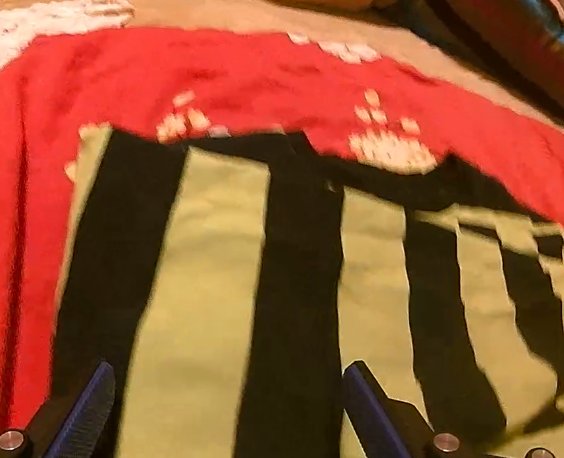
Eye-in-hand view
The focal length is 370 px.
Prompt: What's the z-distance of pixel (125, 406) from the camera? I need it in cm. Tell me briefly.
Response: I'd say 11.5 cm.

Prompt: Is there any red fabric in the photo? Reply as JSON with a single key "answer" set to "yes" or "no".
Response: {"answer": "yes"}

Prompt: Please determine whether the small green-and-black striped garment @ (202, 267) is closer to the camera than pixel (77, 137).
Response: yes

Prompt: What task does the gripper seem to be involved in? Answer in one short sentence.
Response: It seems to be handling or folding a piece of clothing.

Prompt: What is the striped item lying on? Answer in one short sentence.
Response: The striped item is lying on a red cloth with a pale pattern.

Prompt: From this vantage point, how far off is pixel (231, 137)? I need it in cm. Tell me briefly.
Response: It's roughly 24.0 cm from the lens.

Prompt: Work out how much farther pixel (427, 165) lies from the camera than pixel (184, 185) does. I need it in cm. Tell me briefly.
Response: Roughly 12.5 cm farther from the camera.

